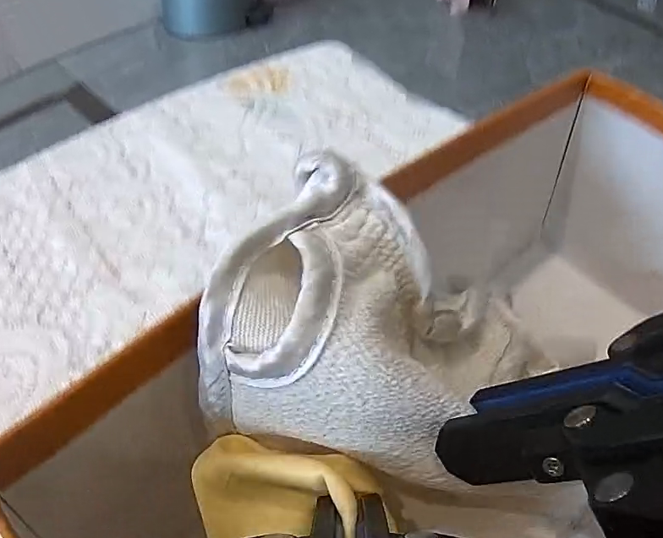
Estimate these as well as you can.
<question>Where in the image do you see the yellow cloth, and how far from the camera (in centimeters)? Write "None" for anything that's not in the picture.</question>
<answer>268,480, 14.1 centimetres</answer>
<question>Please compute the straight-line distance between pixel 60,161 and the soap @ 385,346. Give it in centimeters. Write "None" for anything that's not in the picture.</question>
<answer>None</answer>
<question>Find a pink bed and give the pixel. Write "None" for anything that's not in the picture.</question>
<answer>None</answer>
